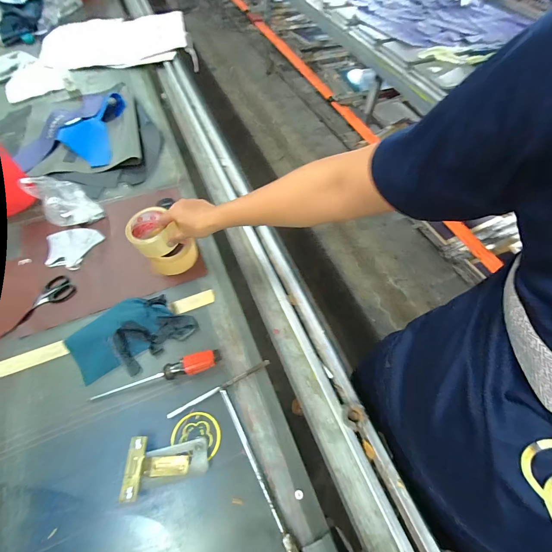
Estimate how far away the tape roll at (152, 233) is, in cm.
58.7
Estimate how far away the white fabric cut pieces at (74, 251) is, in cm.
66.9
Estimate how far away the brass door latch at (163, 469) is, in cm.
44.3
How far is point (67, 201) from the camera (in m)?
0.622
